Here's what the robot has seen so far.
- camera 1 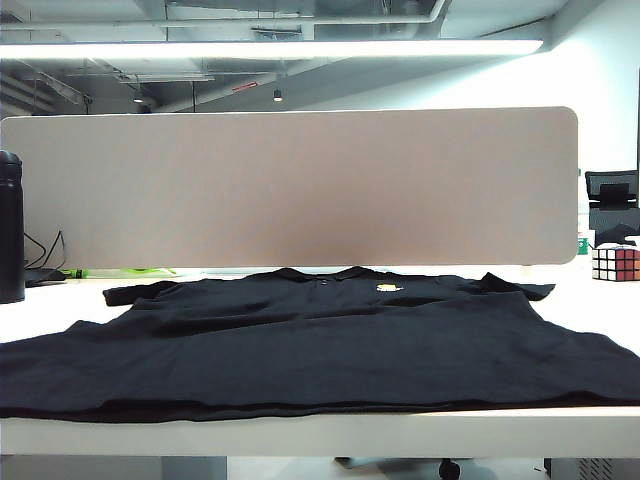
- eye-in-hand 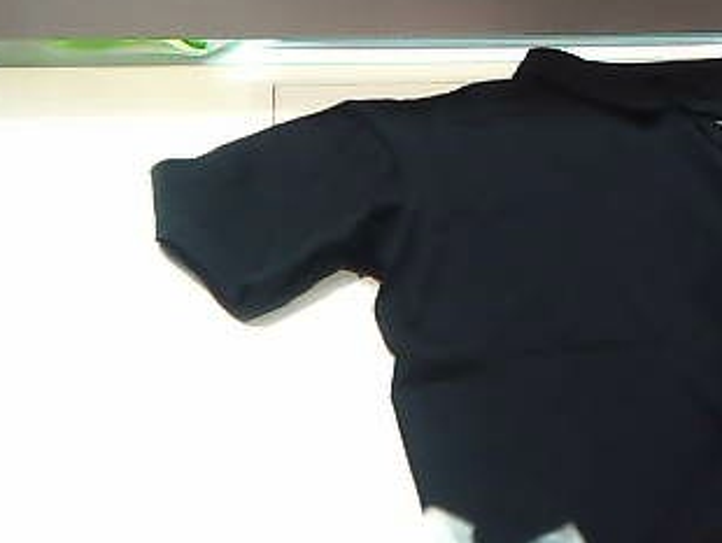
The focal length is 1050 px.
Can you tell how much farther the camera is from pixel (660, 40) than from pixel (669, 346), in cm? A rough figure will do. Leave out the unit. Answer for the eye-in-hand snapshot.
36

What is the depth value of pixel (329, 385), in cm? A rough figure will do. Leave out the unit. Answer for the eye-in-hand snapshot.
42

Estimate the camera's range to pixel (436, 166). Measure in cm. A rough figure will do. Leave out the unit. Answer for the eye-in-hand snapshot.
58

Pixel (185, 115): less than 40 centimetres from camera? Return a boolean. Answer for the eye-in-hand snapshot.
false

